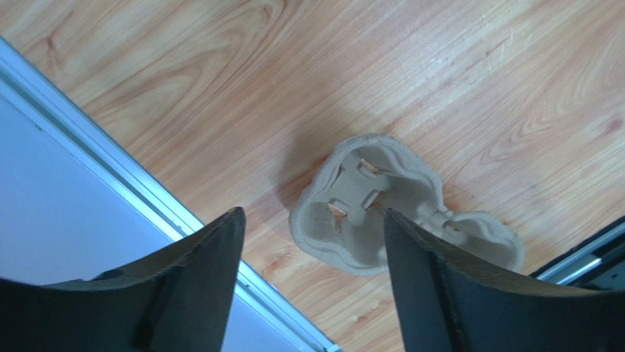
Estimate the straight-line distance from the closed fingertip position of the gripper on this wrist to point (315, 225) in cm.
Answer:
9.6

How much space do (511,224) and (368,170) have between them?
173 mm

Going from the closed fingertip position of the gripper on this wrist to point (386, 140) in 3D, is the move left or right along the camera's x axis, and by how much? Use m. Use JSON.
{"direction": "right", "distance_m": 0.047}

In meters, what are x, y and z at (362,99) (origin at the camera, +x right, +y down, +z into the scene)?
(0.035, -0.061, 0.243)

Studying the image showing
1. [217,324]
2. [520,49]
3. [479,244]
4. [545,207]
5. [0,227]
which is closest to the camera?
[217,324]

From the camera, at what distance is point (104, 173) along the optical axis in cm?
24.9

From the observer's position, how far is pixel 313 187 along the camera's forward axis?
0.736ft

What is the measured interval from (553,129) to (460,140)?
9.2 centimetres

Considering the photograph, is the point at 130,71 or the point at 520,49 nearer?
the point at 130,71

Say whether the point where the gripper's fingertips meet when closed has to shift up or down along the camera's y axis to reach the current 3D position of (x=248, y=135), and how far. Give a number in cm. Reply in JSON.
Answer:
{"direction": "up", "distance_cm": 5.2}

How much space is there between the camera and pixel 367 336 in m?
0.35

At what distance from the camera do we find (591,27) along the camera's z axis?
0.822 feet

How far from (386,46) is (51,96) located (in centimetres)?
23.5

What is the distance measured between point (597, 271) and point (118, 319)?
47.9 centimetres

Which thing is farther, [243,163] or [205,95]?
[243,163]

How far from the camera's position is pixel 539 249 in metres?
0.34

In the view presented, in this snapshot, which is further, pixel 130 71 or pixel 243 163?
pixel 243 163

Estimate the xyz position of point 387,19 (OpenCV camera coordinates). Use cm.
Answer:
(5.0, -11.3, 22.4)

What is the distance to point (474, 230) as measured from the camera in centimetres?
26.4

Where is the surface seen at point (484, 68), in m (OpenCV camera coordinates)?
(0.133, -0.088, 0.250)

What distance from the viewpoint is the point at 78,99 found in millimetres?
211

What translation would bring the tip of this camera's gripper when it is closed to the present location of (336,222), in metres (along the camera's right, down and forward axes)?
(0.018, 0.019, 0.129)

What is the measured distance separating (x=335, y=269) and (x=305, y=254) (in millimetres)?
35

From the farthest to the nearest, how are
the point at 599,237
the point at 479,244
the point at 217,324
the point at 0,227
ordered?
1. the point at 599,237
2. the point at 479,244
3. the point at 0,227
4. the point at 217,324

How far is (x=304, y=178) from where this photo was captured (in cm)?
26.1

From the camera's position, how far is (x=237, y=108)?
0.758 ft
